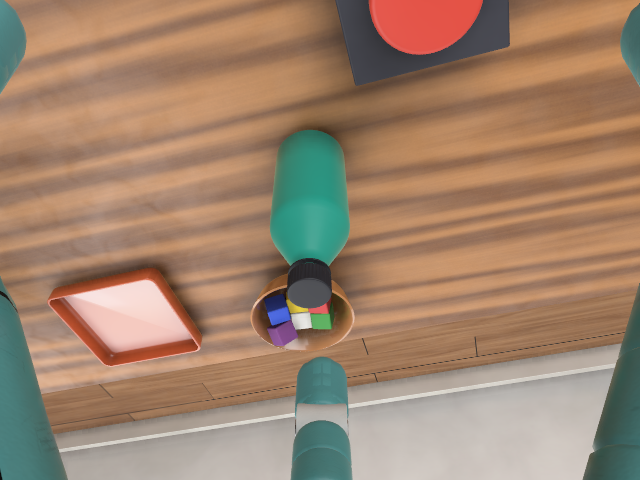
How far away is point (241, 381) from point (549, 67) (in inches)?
81.46

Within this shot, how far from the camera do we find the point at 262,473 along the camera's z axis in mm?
2279

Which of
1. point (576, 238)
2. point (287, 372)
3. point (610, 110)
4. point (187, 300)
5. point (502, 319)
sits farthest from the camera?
point (287, 372)

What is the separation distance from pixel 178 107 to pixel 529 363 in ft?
6.836

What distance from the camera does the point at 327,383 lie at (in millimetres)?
174

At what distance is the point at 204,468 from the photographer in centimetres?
237.1

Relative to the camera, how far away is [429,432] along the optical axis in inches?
87.24

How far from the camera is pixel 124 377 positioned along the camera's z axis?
740mm

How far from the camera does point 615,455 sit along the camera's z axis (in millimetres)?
53

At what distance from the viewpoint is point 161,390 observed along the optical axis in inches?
91.34

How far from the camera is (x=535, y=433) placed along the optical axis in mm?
2096

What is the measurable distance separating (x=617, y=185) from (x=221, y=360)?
1.745 feet

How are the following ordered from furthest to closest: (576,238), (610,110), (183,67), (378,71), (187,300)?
(187,300) → (576,238) → (610,110) → (183,67) → (378,71)

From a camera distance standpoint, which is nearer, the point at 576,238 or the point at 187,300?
the point at 576,238

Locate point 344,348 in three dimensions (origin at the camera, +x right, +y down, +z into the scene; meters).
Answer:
(0.102, 0.452, 2.131)

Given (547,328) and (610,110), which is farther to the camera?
(547,328)

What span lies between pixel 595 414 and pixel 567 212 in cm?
191.3

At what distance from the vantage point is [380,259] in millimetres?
591

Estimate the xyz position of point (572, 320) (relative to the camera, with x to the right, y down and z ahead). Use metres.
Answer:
(1.000, 0.319, 2.028)

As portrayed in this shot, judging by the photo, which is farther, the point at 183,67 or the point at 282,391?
the point at 282,391

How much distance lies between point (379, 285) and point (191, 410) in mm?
2080

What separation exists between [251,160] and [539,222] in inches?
12.47

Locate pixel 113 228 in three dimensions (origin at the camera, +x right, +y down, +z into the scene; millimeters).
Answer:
(-225, -13, 557)
